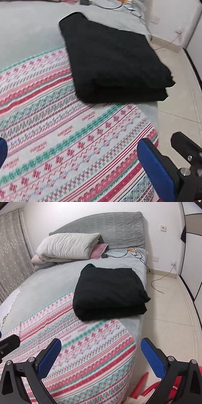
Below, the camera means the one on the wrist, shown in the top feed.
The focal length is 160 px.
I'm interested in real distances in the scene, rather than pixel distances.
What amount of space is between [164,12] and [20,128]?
1669 millimetres

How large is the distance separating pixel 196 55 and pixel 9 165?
5.552 ft

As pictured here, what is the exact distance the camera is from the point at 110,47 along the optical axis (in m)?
0.416

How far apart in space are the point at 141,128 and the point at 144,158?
6.37 inches

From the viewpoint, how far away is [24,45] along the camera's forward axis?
39.7 cm

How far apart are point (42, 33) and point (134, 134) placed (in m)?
0.436

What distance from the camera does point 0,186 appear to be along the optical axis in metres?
0.140

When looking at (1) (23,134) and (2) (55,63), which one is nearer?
(1) (23,134)

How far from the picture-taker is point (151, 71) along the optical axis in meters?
0.389

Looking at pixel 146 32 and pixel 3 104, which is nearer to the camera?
pixel 3 104

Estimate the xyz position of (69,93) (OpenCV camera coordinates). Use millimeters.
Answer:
(-57, -13, 283)

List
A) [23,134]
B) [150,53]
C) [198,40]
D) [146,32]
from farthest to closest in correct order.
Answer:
[198,40], [146,32], [150,53], [23,134]

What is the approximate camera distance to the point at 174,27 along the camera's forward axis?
4.605ft

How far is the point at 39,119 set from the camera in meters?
0.228

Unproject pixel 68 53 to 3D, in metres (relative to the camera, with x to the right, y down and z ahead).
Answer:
(-0.082, -0.126, 0.387)

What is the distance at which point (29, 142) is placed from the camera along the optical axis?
19.7 centimetres

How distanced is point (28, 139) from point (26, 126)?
2.3cm

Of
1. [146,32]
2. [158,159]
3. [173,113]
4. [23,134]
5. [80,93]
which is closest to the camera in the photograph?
[158,159]

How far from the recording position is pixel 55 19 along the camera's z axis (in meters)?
0.594

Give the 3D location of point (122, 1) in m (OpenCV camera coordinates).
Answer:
(0.208, -0.793, 1.053)

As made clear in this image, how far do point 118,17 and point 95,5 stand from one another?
11.41 inches

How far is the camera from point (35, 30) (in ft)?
1.589

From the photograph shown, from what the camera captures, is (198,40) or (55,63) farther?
(198,40)
